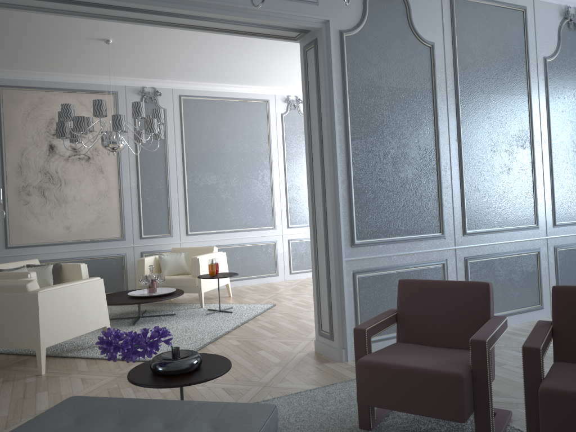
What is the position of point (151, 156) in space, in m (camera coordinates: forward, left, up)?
(6.33, 1.73, 0.64)

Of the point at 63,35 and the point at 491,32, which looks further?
the point at 63,35

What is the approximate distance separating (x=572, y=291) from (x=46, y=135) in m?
5.59

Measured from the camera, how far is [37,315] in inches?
132

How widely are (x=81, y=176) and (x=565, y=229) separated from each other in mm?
5161

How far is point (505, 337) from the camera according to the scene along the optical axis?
3.62 m

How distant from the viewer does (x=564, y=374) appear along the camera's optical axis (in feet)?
6.00

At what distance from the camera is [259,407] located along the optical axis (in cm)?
163

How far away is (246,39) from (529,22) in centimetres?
257

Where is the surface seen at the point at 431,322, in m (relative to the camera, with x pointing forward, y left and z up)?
(2.40, -0.69, -0.56)

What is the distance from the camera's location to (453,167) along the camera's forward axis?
12.2 feet

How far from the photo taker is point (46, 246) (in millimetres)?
5766

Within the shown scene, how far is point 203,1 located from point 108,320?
255cm

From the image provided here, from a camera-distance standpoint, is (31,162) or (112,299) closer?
(112,299)

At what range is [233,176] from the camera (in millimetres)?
6814

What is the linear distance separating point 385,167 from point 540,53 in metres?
1.93

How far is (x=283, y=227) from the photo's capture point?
23.4 ft

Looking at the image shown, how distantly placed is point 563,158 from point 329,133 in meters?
2.34

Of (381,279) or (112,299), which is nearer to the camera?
(381,279)

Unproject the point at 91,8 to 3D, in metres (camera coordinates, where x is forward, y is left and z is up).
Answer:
(2.77, 1.09, 1.10)

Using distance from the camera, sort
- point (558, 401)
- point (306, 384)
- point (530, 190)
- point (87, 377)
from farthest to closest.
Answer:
point (530, 190)
point (87, 377)
point (306, 384)
point (558, 401)

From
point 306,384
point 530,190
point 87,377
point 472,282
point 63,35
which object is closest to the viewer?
point 472,282

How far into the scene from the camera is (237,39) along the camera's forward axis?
501 centimetres
